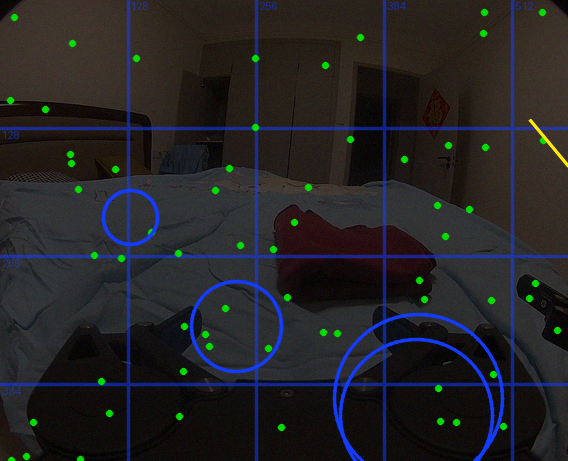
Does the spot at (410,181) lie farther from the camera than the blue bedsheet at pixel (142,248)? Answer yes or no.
yes
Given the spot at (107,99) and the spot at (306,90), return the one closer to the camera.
spot at (107,99)
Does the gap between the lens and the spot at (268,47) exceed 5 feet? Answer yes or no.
yes
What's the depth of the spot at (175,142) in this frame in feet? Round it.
9
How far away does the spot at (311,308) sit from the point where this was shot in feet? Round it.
1
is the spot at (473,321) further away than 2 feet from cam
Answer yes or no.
no
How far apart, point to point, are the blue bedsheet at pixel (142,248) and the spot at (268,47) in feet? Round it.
11
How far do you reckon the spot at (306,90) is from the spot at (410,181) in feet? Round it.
5
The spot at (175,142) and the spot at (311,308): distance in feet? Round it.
10
